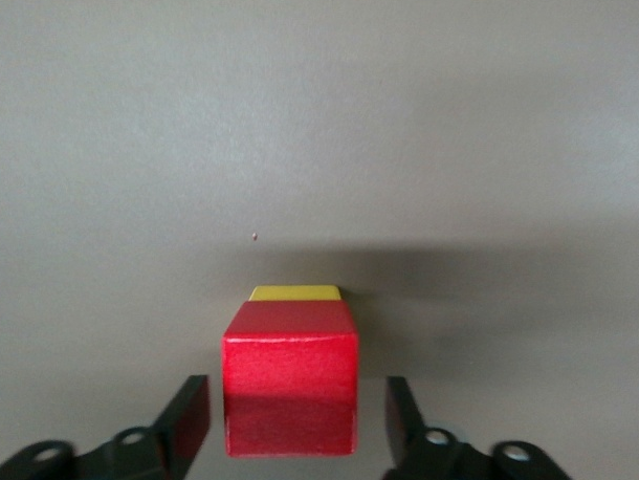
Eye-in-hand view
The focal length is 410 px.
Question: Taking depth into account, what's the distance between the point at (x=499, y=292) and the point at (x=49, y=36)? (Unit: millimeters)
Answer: 298mm

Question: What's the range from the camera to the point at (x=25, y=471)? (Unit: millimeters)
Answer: 96mm

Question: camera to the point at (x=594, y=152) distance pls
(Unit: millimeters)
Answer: 238mm

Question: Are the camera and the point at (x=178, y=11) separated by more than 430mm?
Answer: No

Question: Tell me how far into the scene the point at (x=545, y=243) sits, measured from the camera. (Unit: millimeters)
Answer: 245mm

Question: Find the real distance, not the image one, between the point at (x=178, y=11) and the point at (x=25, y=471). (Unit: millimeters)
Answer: 221mm

